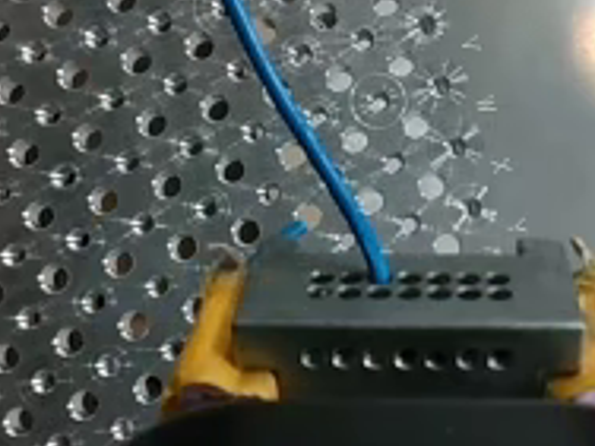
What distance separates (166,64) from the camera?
0.321 meters

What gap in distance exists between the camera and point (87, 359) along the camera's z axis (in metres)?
0.319

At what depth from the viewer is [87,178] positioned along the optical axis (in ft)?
1.058

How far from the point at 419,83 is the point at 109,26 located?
0.337 feet

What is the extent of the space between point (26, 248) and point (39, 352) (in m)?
0.034

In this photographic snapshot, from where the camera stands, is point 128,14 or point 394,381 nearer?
point 394,381

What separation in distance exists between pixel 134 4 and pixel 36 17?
0.102 ft

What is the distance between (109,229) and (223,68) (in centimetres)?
6.4

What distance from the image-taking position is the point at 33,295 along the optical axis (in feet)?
1.056

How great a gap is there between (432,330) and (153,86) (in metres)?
0.224

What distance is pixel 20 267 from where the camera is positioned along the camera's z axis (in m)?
0.323

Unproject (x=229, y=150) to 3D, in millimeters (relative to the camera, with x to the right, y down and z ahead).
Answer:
(-22, -24, 318)

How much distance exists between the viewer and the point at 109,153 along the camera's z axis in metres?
0.322

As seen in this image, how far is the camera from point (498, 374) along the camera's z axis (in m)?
0.116

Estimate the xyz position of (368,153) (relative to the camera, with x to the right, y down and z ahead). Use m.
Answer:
(0.023, -0.023, 0.314)

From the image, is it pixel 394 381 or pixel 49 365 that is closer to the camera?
pixel 394 381

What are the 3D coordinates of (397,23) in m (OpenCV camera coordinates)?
(0.033, -0.066, 0.314)

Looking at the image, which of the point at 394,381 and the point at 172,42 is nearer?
the point at 394,381

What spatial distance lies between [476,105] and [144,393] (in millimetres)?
145

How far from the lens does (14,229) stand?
0.324 meters

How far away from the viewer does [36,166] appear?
1.063 ft
